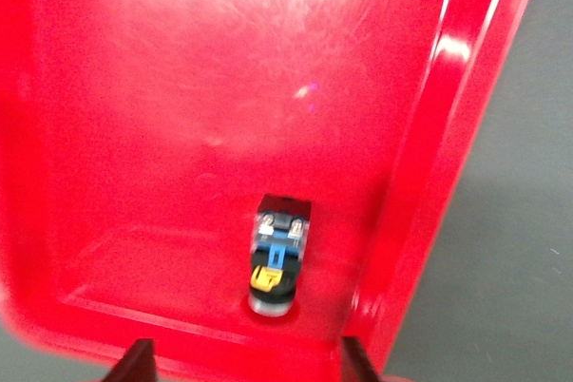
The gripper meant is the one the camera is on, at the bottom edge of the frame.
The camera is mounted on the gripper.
[INFO] forward distance from the jaw tips along the tool axis to the red tray located at x=139, y=122 (inches): 2.5
[INFO] the red tray located at x=139, y=122 left-right relation to gripper: left
[INFO] Wrist-cam up/down from the gripper axis toward the red tray located at x=139, y=122: up
